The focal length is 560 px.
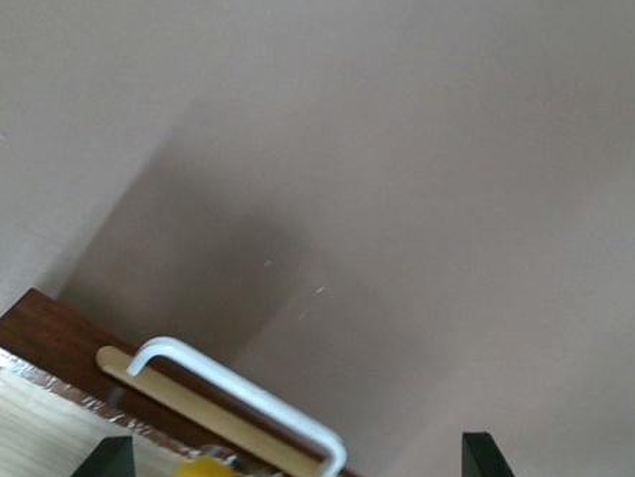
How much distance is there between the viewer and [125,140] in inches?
18.06

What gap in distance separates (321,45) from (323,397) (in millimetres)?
334

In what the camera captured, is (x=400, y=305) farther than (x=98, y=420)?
Yes

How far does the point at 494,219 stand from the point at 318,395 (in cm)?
24.5

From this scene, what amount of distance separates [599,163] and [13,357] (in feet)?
1.605

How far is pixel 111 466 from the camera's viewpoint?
0.135 metres

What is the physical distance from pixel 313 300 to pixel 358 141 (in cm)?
15.4

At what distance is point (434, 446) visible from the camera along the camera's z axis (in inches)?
23.34

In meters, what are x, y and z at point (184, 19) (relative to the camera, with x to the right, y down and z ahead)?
(-0.102, -0.169, 0.433)

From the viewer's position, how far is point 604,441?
2.021 feet

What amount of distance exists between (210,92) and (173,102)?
0.031 metres

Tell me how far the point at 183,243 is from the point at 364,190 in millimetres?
166

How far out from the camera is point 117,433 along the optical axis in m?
0.399

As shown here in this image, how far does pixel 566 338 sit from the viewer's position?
56.4cm

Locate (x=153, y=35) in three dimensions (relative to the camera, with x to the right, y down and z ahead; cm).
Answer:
(-12.7, -15.8, 43.5)

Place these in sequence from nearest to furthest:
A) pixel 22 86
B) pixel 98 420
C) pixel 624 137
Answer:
1. pixel 98 420
2. pixel 22 86
3. pixel 624 137

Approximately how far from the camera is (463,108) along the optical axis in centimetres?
47.5

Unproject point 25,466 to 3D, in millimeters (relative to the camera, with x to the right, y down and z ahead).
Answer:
(-209, 163, 401)

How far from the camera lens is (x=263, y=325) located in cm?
52.5

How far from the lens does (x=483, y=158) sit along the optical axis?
492mm

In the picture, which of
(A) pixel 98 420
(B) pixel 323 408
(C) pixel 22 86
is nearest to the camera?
(A) pixel 98 420

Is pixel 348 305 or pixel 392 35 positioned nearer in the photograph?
pixel 392 35
